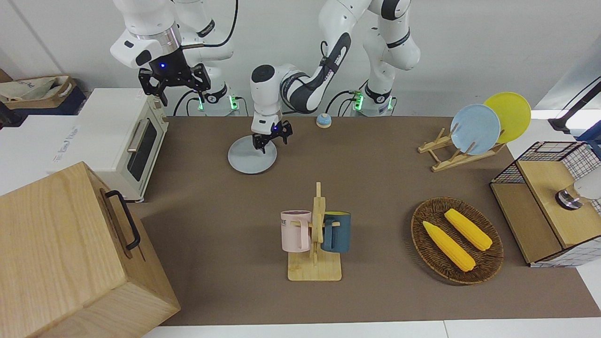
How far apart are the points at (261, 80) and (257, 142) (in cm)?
26.5
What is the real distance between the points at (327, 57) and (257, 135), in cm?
36.0
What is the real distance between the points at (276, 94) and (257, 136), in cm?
20.4
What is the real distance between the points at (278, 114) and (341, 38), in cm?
29.1
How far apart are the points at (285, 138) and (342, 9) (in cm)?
47.0
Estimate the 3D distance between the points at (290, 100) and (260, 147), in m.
0.258
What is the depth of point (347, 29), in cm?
82.1
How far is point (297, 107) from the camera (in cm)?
85.1
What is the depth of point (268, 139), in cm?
102.5
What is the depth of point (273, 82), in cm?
82.2
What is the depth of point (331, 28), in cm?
81.2
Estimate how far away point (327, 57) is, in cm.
81.9
